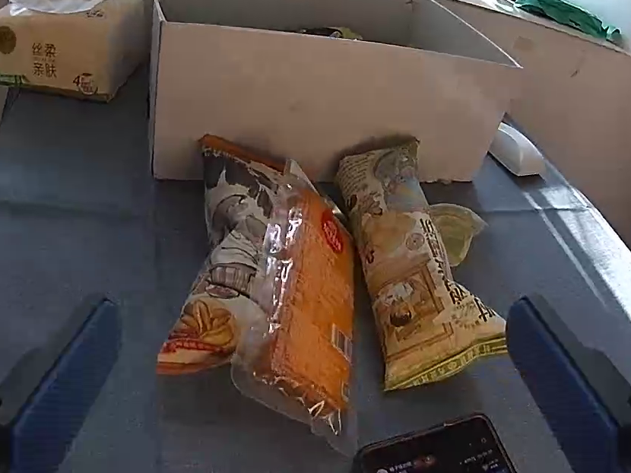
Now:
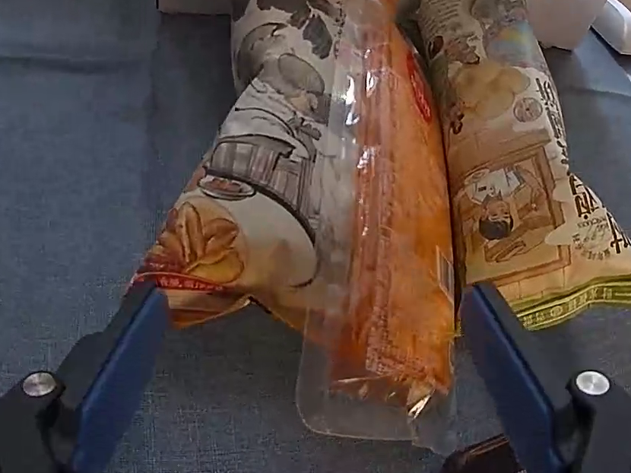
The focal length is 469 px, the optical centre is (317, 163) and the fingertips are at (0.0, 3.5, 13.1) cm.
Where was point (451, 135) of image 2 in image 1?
[366, 265]
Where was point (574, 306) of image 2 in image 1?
[464, 361]
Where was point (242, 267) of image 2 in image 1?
[232, 336]
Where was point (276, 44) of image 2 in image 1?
[242, 209]
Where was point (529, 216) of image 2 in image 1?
[421, 308]
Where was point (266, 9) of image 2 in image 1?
[232, 184]
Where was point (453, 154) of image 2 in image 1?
[369, 277]
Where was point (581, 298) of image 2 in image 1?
[468, 354]
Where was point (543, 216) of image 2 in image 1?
[429, 307]
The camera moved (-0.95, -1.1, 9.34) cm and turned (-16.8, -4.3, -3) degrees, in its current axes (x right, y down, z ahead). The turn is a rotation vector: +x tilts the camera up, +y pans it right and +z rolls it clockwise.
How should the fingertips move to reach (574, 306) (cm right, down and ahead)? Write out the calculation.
In image 1: (464, 361)
Lens distortion: too large to triangulate
Depth by eye ≈ 14.1 cm
Right of the camera ≈ 9.0 cm
Down from the camera ≈ 5.0 cm
Offset = (right, down, depth) - fingertips = (9.0, 5.0, 14.1) - (0.0, 3.5, 13.1) = (9.0, 1.5, 1.0) cm
Between the fingers? no
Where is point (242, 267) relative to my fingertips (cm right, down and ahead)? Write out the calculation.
In image 1: (232, 336)
Lens distortion: too large to triangulate
Depth by eye ≈ 11.5 cm
Right of the camera = (x - centre x) × depth / focal length = (242 - 317) × 11.5 / 469 = -1.8 cm
Down from the camera = (y - centre y) × depth / focal length = (267 - 163) × 11.5 / 469 = 2.6 cm
Offset = (right, down, depth) - fingertips = (-1.8, 2.6, 11.5) - (0.0, 3.5, 13.1) = (-1.8, -0.9, -1.6) cm
Between the fingers? maybe
